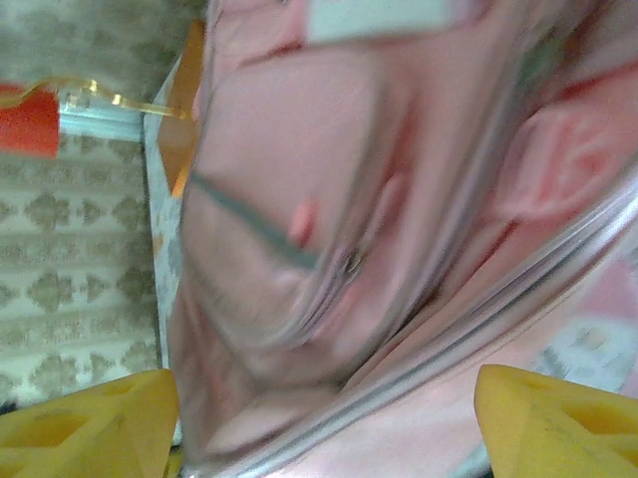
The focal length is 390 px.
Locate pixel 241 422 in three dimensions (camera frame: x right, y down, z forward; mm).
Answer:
(-37, 84, 177)

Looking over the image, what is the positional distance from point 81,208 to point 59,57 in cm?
26.1

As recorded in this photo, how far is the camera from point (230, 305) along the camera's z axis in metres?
0.23

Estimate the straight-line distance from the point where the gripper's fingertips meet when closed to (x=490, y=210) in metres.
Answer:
0.09

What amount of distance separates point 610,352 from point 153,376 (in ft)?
0.59

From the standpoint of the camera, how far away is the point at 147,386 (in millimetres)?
80

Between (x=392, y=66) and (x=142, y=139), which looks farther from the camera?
(x=142, y=139)

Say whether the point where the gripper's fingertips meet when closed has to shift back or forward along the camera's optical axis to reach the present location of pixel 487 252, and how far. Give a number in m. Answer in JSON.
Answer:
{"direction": "forward", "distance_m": 0.045}

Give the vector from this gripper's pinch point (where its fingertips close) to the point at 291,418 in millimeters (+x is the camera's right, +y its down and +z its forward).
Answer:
(-14, 40, 69)

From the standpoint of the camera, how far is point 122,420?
0.228 ft

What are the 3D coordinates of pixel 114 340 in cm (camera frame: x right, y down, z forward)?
(-38.2, 18.7, 71.0)

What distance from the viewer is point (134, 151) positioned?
2.612ft

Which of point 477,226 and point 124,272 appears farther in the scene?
point 124,272

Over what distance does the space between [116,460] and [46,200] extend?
77.7 centimetres

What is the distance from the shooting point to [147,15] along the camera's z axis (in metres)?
0.53

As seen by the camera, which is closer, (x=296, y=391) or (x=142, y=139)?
(x=296, y=391)

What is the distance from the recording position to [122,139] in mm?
785

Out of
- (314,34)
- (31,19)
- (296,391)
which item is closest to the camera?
(296,391)

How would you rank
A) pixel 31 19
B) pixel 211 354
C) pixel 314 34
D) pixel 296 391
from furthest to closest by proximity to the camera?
pixel 31 19 > pixel 211 354 > pixel 314 34 > pixel 296 391

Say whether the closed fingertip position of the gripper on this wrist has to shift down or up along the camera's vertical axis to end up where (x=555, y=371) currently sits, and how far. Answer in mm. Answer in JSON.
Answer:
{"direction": "down", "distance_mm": 27}

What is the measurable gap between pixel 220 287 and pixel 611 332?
0.20 meters

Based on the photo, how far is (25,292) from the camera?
0.64 metres

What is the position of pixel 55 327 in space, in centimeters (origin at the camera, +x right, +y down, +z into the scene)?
(-45.7, 15.2, 66.0)

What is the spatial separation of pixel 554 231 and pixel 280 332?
4.83 inches

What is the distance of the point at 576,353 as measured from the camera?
17.4 cm

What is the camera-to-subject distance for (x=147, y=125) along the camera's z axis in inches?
28.83

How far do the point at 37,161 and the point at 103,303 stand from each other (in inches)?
10.98
